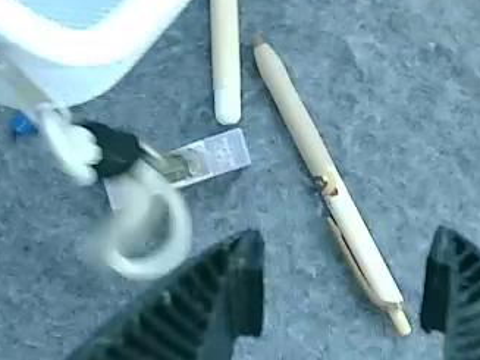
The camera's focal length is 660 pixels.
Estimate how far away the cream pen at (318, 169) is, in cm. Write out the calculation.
Actual span ≈ 14.0 cm
Edges: (254, 43), (404, 335)
Span in the image = sqrt((404 - 254)^2 + (335 - 43)^2) = 328 px
Distance from the camera = focal length * actual span / span in the image = 660 * 14.0 / 328 = 28.2 cm
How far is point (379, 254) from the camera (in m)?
0.281
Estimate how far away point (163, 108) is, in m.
0.290
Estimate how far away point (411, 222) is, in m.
0.290
